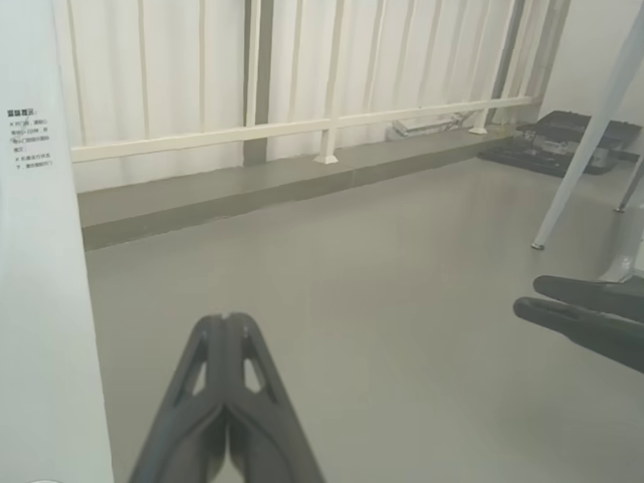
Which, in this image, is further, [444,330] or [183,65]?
[183,65]

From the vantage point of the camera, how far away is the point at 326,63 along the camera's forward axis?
1538 millimetres

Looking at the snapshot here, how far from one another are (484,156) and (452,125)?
19.1 centimetres

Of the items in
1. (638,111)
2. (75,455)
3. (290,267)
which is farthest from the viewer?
(638,111)

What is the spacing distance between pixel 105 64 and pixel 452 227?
1.058 m

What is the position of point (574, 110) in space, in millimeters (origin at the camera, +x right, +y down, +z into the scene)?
(1078, -566, 2330)

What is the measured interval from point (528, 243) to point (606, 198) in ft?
2.047

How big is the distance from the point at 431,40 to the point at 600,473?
146.8 cm

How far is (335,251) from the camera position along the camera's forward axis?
1306mm

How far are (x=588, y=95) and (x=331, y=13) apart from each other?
4.448 feet

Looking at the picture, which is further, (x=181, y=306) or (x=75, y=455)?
(x=181, y=306)

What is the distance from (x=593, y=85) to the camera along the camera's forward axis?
2243mm

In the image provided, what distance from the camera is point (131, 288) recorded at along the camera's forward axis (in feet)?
3.398

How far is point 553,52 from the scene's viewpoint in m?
2.293

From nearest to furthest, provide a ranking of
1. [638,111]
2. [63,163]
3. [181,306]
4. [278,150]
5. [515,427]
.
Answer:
[63,163] < [515,427] < [181,306] < [278,150] < [638,111]

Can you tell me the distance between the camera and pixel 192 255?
1.211 m

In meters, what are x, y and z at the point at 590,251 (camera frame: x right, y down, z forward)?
(0.710, 0.028, 1.454)

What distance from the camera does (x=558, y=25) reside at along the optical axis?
223.1cm

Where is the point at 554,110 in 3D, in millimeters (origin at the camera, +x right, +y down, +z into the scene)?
(1021, -583, 2389)

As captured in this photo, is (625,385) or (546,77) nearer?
(625,385)

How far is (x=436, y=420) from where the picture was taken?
80.1cm

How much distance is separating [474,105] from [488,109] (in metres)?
0.108

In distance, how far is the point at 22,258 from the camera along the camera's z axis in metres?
0.368
